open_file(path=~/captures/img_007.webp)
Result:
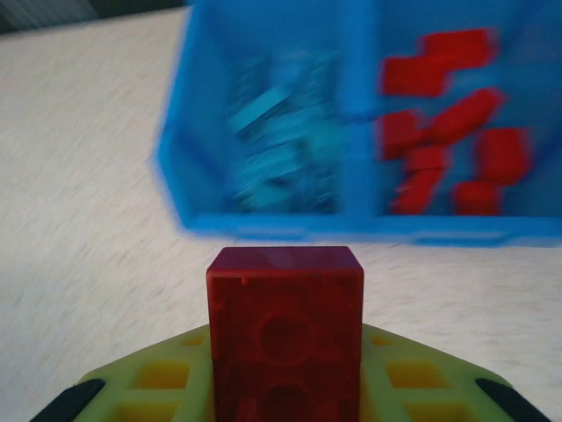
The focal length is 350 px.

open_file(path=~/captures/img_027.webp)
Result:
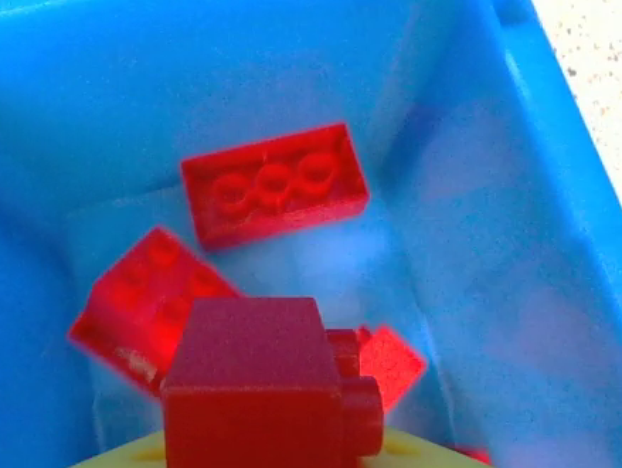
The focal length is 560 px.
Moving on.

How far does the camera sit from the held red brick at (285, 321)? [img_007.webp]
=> 6.7 centimeters
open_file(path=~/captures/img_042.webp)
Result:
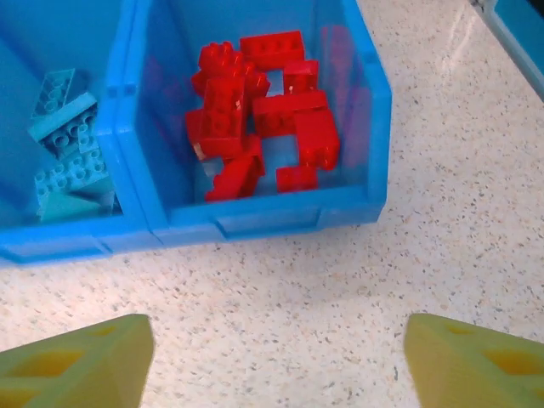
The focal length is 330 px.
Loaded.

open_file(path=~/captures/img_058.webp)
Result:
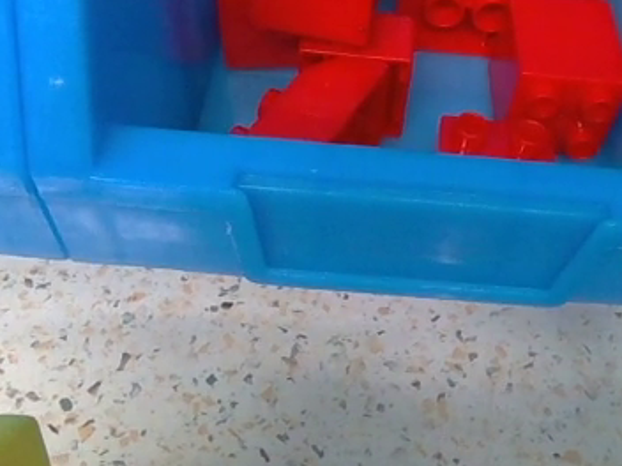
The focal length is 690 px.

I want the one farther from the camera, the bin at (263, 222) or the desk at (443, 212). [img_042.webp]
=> The desk
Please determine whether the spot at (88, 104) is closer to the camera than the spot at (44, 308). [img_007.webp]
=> No
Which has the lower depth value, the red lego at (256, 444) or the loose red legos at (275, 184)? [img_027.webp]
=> The red lego
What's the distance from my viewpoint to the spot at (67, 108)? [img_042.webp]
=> 30.2 centimeters
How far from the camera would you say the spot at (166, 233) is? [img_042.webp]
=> 21.9 centimeters
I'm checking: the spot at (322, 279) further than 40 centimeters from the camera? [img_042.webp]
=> No
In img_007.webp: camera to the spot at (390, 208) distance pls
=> 31.9 centimeters
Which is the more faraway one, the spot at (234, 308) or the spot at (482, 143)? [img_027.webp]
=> The spot at (482, 143)
